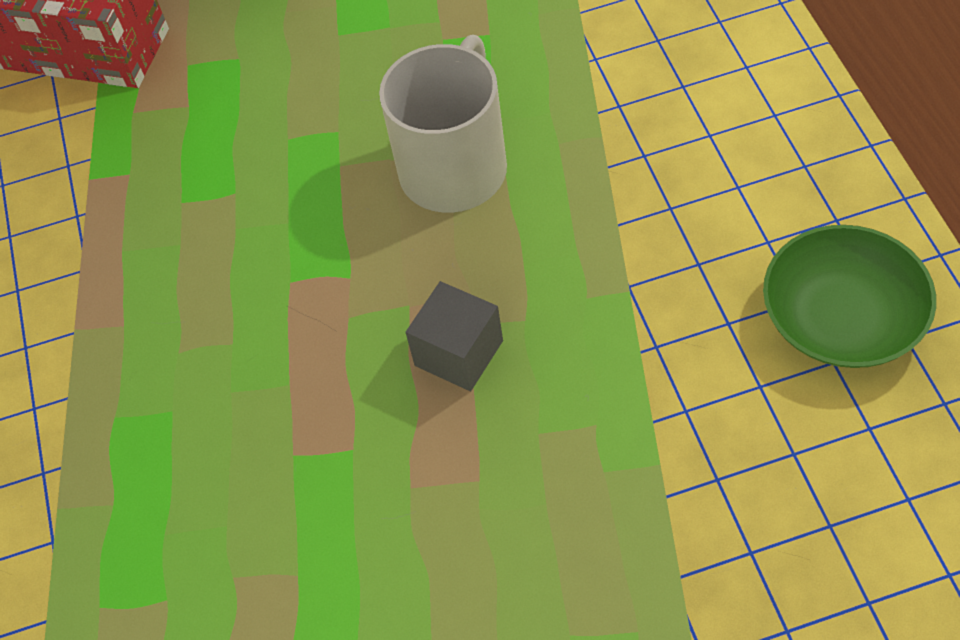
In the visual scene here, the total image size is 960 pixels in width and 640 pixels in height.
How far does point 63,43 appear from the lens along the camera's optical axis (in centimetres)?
102.2

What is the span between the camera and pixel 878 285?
881mm

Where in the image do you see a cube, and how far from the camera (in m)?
[455, 335], 0.844 m

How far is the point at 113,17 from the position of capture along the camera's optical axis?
0.992 m

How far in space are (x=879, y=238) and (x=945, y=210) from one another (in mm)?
922

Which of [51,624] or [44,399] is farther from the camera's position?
[44,399]

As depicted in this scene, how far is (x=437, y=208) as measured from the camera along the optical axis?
95.1 centimetres

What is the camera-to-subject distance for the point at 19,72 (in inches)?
42.19

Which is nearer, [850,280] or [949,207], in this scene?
[850,280]

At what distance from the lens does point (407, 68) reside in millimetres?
926

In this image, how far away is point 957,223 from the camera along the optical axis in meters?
1.713

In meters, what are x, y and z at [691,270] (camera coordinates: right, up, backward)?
(0.148, 0.035, -0.907)

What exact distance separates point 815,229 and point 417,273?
27.8 centimetres

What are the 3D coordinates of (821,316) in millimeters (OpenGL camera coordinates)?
(230, 2, -873)

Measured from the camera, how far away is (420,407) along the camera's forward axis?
2.853 feet

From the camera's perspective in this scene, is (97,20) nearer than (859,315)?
No

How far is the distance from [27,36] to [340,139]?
0.871 feet

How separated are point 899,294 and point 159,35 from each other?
618 millimetres
